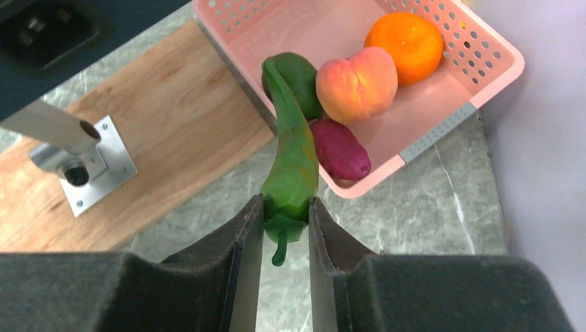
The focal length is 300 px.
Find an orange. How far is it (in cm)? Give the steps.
Position in the image: (401, 34)
Opposite edges: (382, 17), (432, 72)
Apparent size = sqrt((432 - 382)**2 + (72 - 17)**2) = 74 px
Physical size ~ 8.0 cm
Distance = focal length * physical size / apparent size = 300 * 8.0 / 74 = 32.4 cm
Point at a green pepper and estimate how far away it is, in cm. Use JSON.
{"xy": [289, 186], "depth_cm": 15.0}
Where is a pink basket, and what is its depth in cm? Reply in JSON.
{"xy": [255, 29], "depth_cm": 41.3}
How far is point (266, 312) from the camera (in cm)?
33.0
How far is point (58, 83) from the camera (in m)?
0.108
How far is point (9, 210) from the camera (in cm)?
40.3
